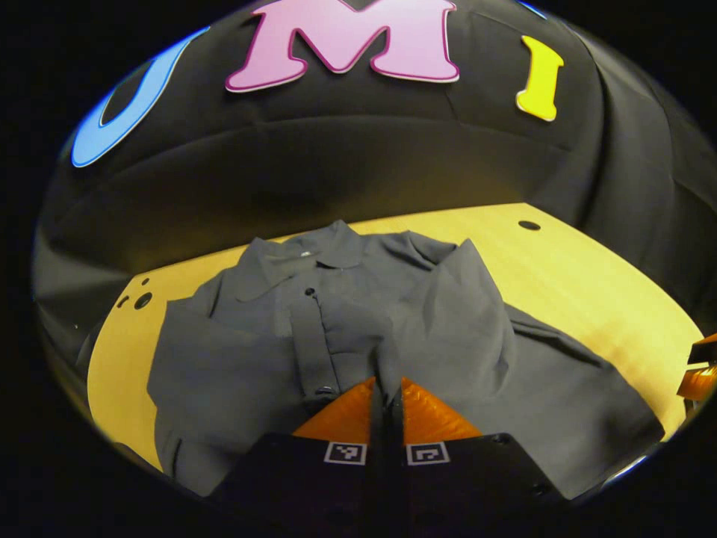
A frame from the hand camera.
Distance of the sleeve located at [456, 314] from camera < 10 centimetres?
No.
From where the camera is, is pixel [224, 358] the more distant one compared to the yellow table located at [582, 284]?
No.
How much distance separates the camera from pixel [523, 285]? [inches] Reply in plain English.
In camera coordinates, pixel [523, 285] has a depth of 10.6 inches.
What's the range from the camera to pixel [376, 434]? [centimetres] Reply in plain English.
From the lens, pixel [376, 434] is about 7.8 centimetres away.
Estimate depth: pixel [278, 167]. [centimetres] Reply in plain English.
Seen from the camera, pixel [278, 167] lies at a depth of 34.6 centimetres.
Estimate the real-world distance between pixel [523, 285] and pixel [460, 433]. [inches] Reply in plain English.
In the real scene, pixel [523, 285] and pixel [460, 433] are separated by 11.0 inches, point to point.
